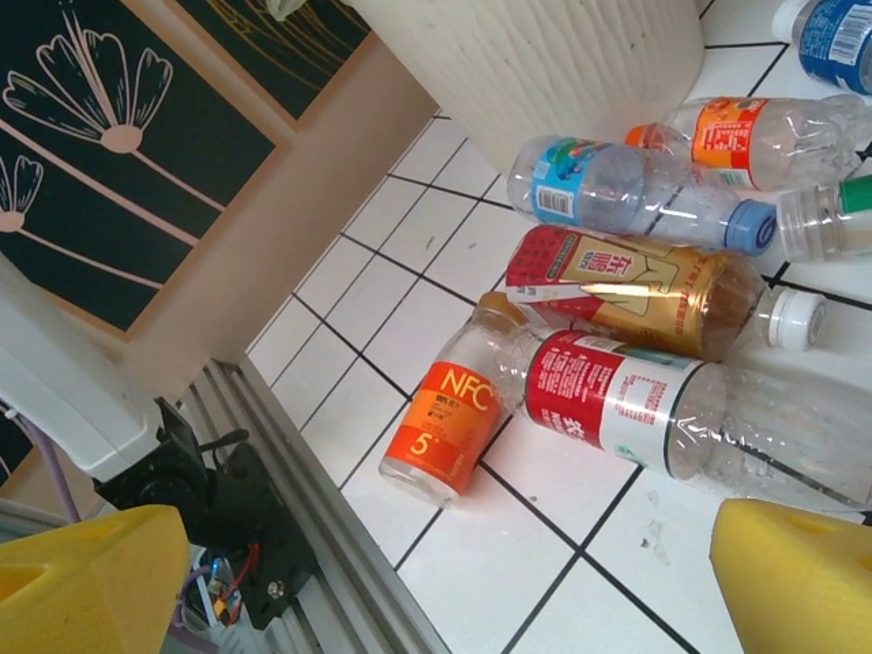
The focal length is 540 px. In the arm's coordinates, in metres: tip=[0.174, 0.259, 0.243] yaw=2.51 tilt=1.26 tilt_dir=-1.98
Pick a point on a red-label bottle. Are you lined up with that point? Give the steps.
Red-label bottle: pixel (600, 402)
Going straight down, the gripper lands: below the image
Offset right in the image ≈ -0.016 m
Offset up in the image ≈ 0.125 m
Image right, in the arm's axes = (cos(yaw), sin(yaw)) = (cos(2.51), sin(2.51)) = (-0.807, 0.590)
Image up, in the arm's axes = (-sin(yaw), cos(yaw)) = (-0.590, -0.807)
Move = offset right · image right + offset up · image up = -0.016 · (-0.807, 0.590) + 0.125 · (-0.590, -0.807) = (-0.061, -0.110) m
Goal = tip + move = (0.174, 0.259) + (-0.061, -0.110) = (0.113, 0.149) m
Length of the move = √((-0.061)² + (-0.110)²) = 0.126 m
Lined up (within 0.02 m)? 0.126 ≥ 0.02, so no
